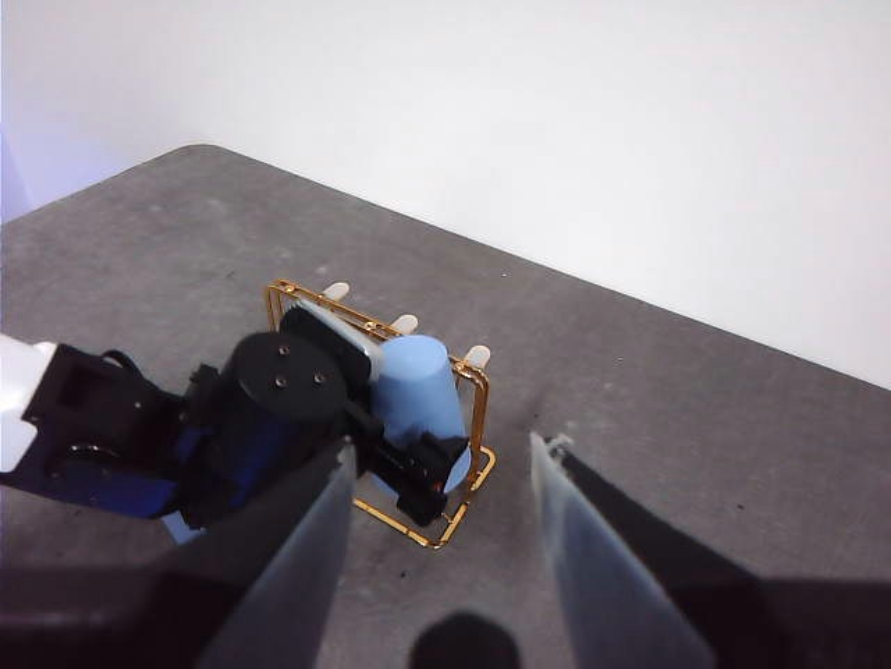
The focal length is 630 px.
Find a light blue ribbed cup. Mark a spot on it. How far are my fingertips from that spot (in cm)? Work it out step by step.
Where the fingertips would meet: at (461, 483), depth ≈ 12.3 cm
Light blue ribbed cup: at (415, 400), depth ≈ 35.0 cm
Forward = object depth - fingertip depth = 35.0 - 12.3 = 22.7 cm
Right of the fingertips ≈ -2.4 cm
Down from the fingertips ≈ 0.8 cm
Distance = sqrt(forward^2 + right^2 + down^2) = sqrt(22.7^2 + (-2.4)^2 + 0.8^2) = 22.8 cm
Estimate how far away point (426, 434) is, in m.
0.357
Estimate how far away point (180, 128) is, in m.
1.093
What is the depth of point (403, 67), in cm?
84.8
